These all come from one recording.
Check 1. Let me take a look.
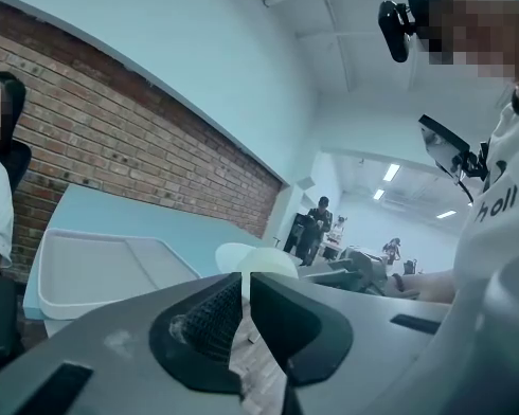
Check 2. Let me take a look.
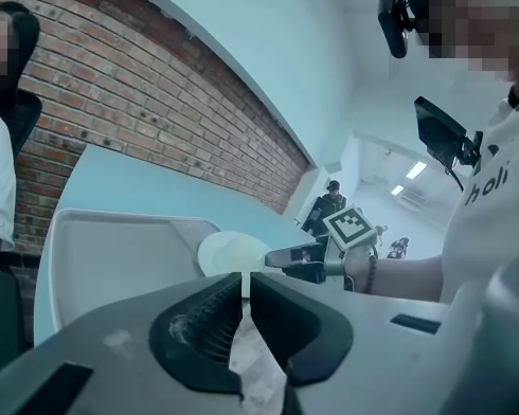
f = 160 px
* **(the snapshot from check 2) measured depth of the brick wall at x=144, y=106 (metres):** 0.54
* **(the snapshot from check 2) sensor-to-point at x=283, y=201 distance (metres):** 2.05
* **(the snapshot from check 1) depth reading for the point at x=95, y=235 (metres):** 0.28
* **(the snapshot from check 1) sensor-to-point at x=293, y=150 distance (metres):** 2.03
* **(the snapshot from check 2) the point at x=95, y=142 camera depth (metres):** 0.45
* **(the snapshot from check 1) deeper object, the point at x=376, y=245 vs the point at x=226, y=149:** point at x=376, y=245
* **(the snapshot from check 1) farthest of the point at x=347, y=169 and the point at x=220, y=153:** point at x=347, y=169
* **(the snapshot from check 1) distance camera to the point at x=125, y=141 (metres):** 0.66
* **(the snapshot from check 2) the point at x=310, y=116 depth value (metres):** 1.39
